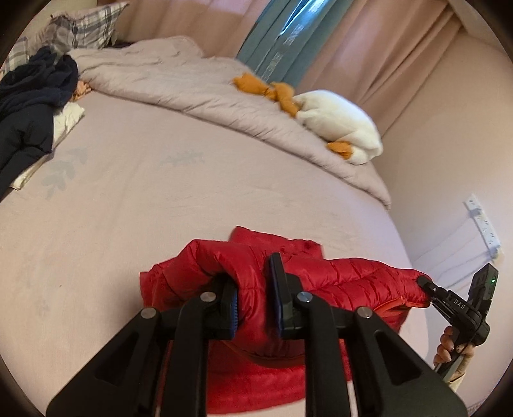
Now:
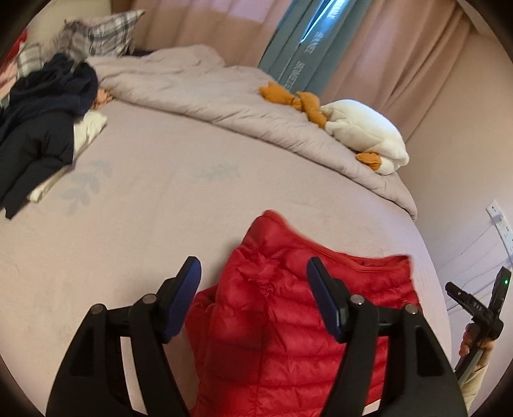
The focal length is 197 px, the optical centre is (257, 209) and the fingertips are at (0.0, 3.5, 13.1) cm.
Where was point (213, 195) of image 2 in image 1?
[176, 179]
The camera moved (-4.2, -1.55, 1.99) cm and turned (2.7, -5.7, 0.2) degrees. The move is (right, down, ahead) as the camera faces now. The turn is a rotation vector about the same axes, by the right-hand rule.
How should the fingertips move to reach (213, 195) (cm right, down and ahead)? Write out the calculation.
In image 1: (176, 179)
Lens distortion: too large to triangulate
Estimated depth ≈ 37.4 cm
Right of the camera = (x - centre x) × depth / focal length = (213 - 257) × 37.4 / 197 = -8.4 cm
Down from the camera = (y - centre y) × depth / focal length = (195 - 209) × 37.4 / 197 = -2.7 cm
From the fingertips = (right, down, depth) - fingertips = (-8.4, -2.7, 37.4) - (0.0, 3.5, 13.1) = (-8.4, -6.2, 24.3) cm
If I closed now, would that point be between the fingertips? no
